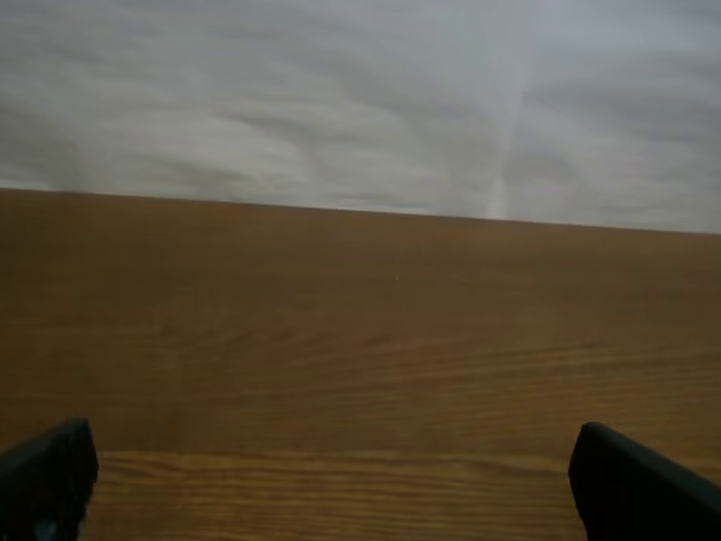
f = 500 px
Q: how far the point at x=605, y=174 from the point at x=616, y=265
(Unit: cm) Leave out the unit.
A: 13
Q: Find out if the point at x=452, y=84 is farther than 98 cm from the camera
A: no
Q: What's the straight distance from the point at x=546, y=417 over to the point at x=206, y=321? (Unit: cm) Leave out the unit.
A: 27
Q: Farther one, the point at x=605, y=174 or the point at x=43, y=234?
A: point at x=605, y=174
